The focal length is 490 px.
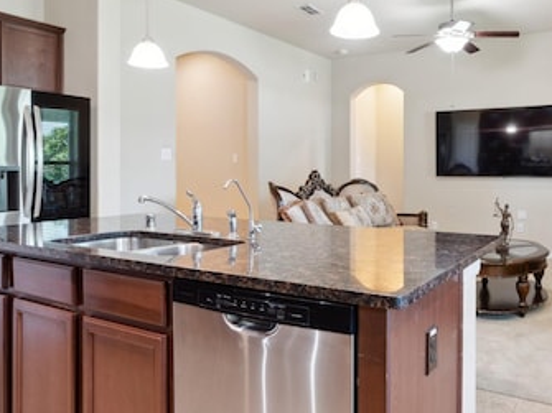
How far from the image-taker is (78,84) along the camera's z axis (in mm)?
4404

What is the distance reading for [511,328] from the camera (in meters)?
3.46

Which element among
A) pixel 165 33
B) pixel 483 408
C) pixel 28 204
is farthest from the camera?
pixel 165 33

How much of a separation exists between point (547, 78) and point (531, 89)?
0.24 metres

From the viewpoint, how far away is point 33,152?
12.7 ft

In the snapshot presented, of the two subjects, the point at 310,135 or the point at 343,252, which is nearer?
the point at 343,252

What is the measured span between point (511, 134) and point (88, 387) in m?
5.88

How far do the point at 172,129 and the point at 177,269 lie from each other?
3.77 meters

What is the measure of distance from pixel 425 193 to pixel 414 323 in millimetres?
5967

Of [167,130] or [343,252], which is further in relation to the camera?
[167,130]

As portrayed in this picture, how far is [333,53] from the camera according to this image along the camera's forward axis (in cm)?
709

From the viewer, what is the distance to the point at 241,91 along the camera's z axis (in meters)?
6.95

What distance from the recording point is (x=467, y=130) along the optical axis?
642cm

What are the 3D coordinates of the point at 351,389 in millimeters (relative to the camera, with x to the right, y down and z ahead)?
(192, 446, 1196)

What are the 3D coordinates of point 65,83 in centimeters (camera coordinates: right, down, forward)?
(-179, -108, 452)

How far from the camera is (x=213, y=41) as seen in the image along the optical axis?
554 cm

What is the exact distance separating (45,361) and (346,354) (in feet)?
4.38

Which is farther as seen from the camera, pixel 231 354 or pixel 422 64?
pixel 422 64

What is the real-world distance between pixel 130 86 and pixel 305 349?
391cm

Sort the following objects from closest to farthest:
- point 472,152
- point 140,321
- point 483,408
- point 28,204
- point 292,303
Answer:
point 292,303
point 140,321
point 483,408
point 28,204
point 472,152

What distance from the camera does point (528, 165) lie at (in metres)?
5.99

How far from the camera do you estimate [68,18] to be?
443 cm

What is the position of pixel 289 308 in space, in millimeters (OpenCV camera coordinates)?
(42, 264, 1287)
